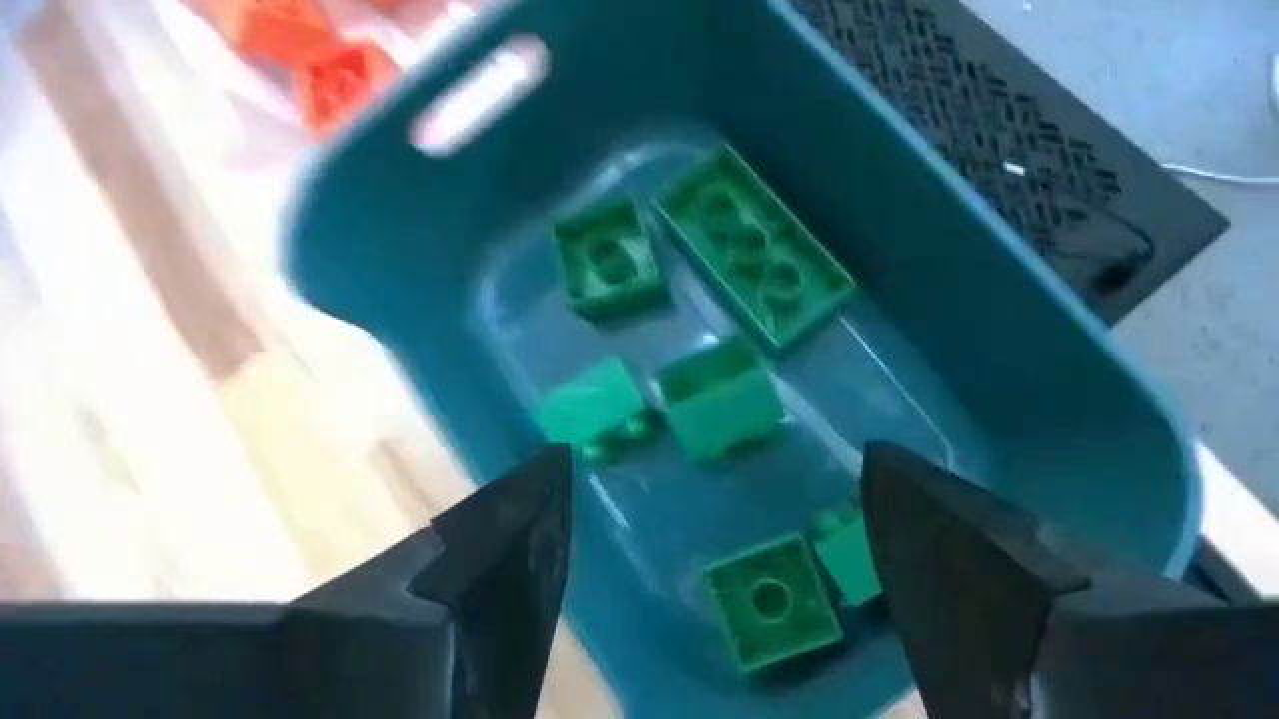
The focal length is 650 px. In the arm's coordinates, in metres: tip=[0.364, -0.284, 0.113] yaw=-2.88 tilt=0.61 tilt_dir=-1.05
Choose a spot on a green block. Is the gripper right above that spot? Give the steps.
Green block: pixel (780, 620)
Where the gripper would land: (737, 492)
Error right in the picture ≈ 0.013 m
Error up in the picture ≈ -0.038 m
Picture right, in the arm's axes = (cos(yaw), sin(yaw)) = (cos(-2.88), sin(-2.88)) = (-0.966, -0.259)
Picture up, in the arm's axes = (-sin(yaw), cos(yaw)) = (0.259, -0.966)
Move = error right × picture right + error up × picture up = 0.013 × (-0.966, -0.259) + (-0.038) × (0.259, -0.966) = (-0.022, 0.033) m
Target = tip + move = (0.364, -0.284) + (-0.022, 0.033) = (0.342, -0.251) m
Distance to move = √((-0.022)² + 0.033²) = 0.040 m
Lined up (within 0.02 m)? 0.040 ≥ 0.02, so no
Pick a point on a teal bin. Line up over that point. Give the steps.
Teal bin: pixel (962, 366)
Where the gripper would land: (737, 492)
Error right in the picture ≈ 0.068 m
Error up in the picture ≈ 0.036 m
Picture right, in the arm's axes = (cos(yaw), sin(yaw)) = (cos(-2.88), sin(-2.88)) = (-0.966, -0.259)
Picture up, in the arm's axes = (-sin(yaw), cos(yaw)) = (0.259, -0.966)
Move = error right × picture right + error up × picture up = 0.068 × (-0.966, -0.259) + 0.036 × (0.259, -0.966) = (-0.056, -0.052) m
Target = tip + move = (0.364, -0.284) + (-0.056, -0.052) = (0.308, -0.336) m
Distance to move = √((-0.056)² + (-0.052)²) = 0.076 m
Lined up to begin with (within 0.02 m)? 0.076 ≥ 0.02, so no
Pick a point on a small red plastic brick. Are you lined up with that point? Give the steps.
Small red plastic brick: pixel (348, 70)
Where the gripper would land: (737, 492)
Error right in the picture ≈ -0.141 m
Error up in the picture ≈ 0.157 m
Picture right, in the arm's axes = (cos(yaw), sin(yaw)) = (cos(-2.88), sin(-2.88)) = (-0.966, -0.259)
Picture up, in the arm's axes = (-sin(yaw), cos(yaw)) = (0.259, -0.966)
Move = error right × picture right + error up × picture up = -0.141 × (-0.966, -0.259) + 0.157 × (0.259, -0.966) = (0.177, -0.115) m
Target = tip + move = (0.364, -0.284) + (0.177, -0.115) = (0.541, -0.399) m
Distance to move = √(0.177² + (-0.115)²) = 0.211 m
Lined up (within 0.02 m)? 0.211 ≥ 0.02, so no
